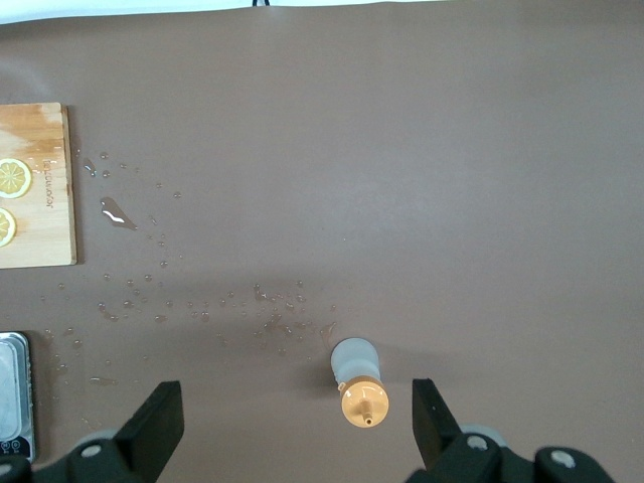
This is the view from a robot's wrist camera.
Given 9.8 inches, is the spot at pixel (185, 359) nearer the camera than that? nope
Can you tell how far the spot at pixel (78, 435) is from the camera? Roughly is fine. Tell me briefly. About 23 inches from the camera.
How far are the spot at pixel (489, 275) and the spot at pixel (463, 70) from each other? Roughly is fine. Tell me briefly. Straight line: 12 inches.
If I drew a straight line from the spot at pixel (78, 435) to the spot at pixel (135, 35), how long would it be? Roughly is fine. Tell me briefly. I get 24 inches.
